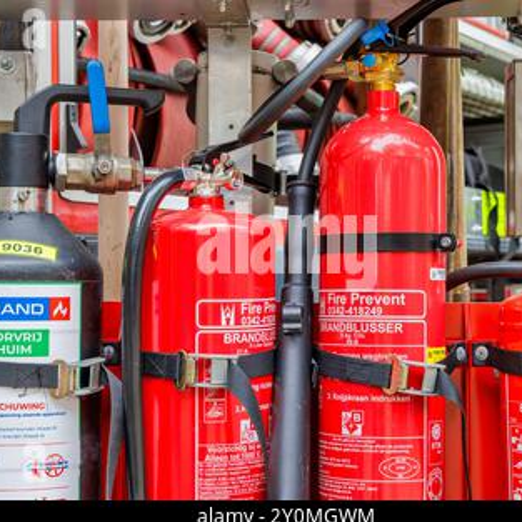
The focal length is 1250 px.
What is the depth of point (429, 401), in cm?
153.3
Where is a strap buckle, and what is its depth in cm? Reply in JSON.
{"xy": [404, 377], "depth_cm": 149.6}
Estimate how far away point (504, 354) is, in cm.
154.4
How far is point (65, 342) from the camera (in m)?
1.46
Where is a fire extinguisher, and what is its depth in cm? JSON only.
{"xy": [382, 302], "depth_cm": 150.6}
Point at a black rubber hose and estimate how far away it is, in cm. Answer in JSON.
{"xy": [301, 341], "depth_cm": 154.8}
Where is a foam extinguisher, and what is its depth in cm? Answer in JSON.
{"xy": [199, 341], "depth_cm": 148.3}
